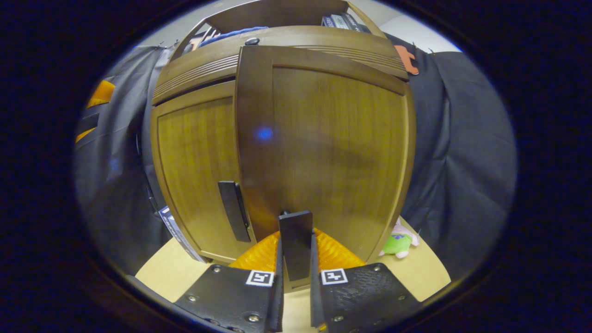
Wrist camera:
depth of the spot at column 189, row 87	0.179 metres
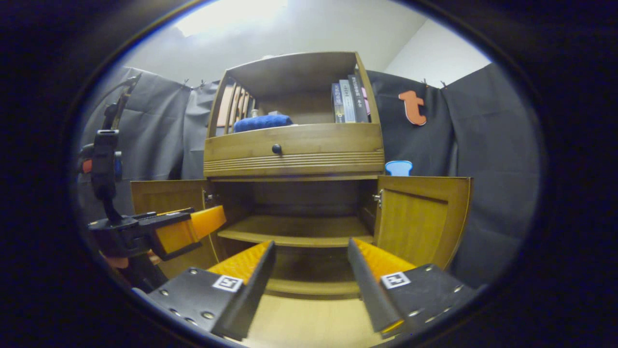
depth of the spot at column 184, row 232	0.152 metres
